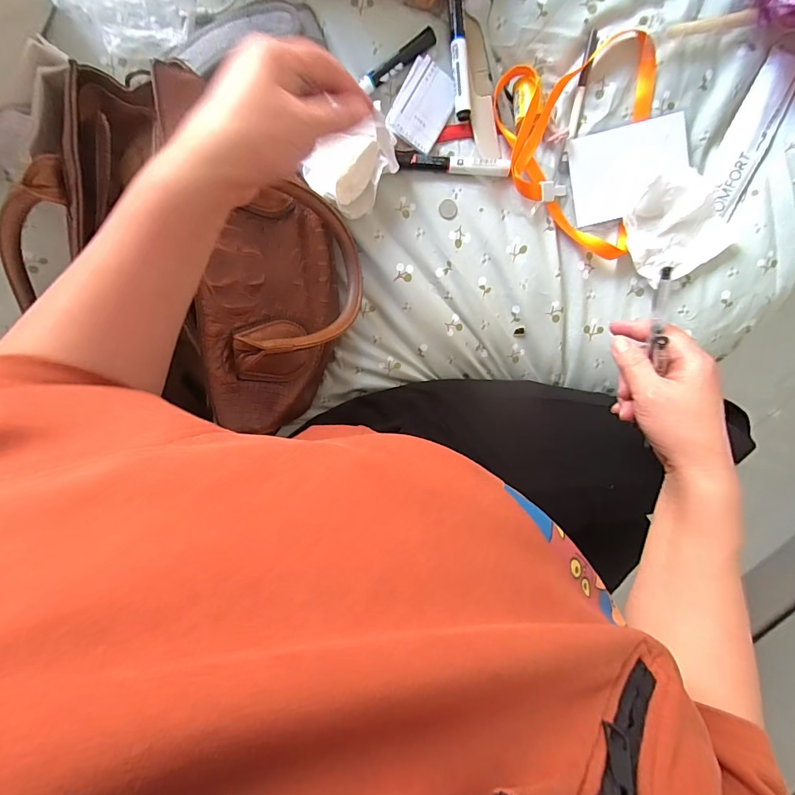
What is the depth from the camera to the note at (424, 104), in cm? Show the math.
Edge pixels: (438, 64), (395, 138)
Real size across the view ≈ 8.7 cm
Apparent size = √((438 − 395)² + (138 − 64)²) = 86 px
Focal length ≈ 420 px
Depth = focal length × real size ÷ apparent size = 420 × 8.7 ÷ 86 = 42.5 cm
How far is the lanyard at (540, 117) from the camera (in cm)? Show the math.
Edge pixels: (615, 34), (614, 260)
Real size across the view ≈ 23.8 cm
Apparent size = √((615 − 614)² + (260 − 34)²) = 226 px
Depth = focal length × real size ÷ apparent size = 420 × 23.8 ÷ 226 = 44.2 cm
